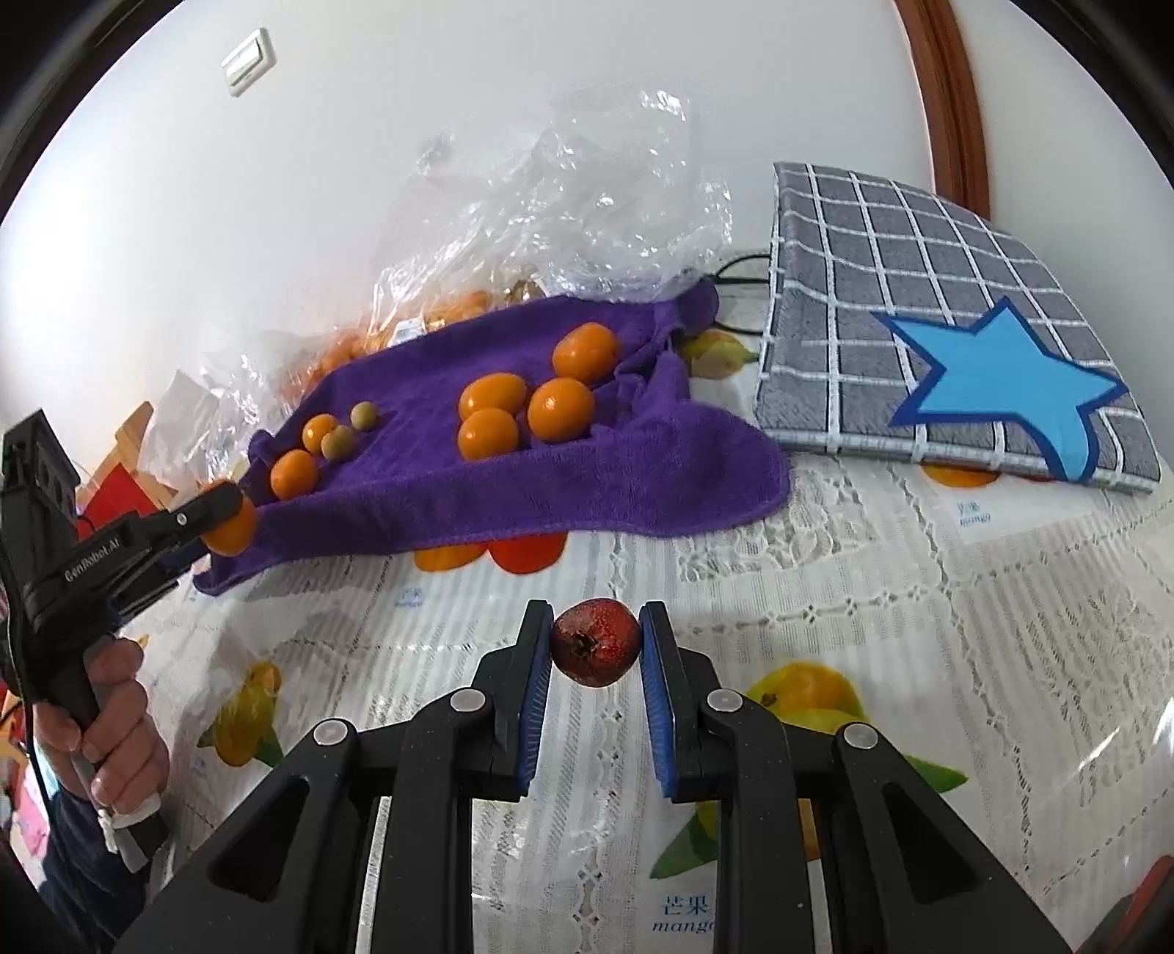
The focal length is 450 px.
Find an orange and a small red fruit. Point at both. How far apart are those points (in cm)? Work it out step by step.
Orange: at (560, 412), depth ≈ 22.0 cm
Small red fruit: at (596, 634), depth ≈ 10.5 cm
Difference across the image ≈ 7.8 cm
Depth difference = 22.0 - 10.5 = 11.5 cm
Distance = √(difference across the image² + depth difference²) = √(7.8² + 11.5²) = 13.9 cm
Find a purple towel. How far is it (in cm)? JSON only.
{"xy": [666, 465], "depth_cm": 16.6}
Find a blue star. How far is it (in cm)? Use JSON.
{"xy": [976, 389], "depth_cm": 15.5}
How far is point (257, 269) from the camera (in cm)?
46.8
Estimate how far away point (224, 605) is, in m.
0.231
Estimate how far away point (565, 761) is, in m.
0.124
